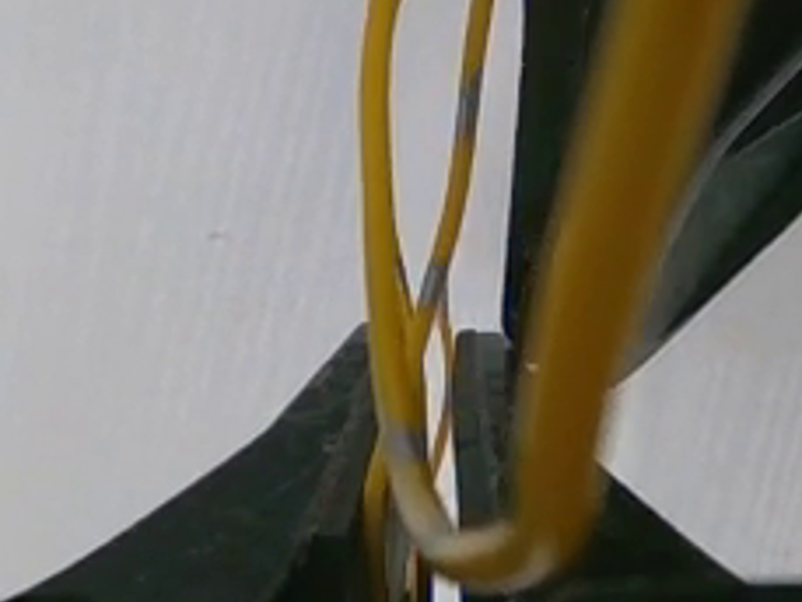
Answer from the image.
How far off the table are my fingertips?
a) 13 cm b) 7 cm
a) 13 cm
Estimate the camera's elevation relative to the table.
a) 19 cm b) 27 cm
b) 27 cm
